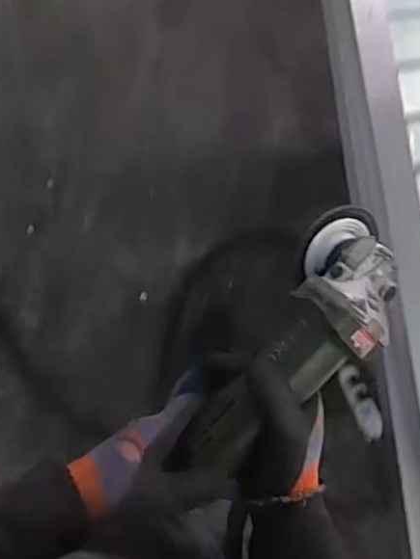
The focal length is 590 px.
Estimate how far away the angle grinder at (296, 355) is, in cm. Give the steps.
Endpoints: (386, 248), (168, 471)
Physical size ≈ 27.0 cm
Apparent size = sqrt((386 - 168)^2 + (471 - 248)^2) = 312 px
Distance from the camera = focal length * physical size / apparent size = 590 * 27.0 / 312 = 51.1 cm
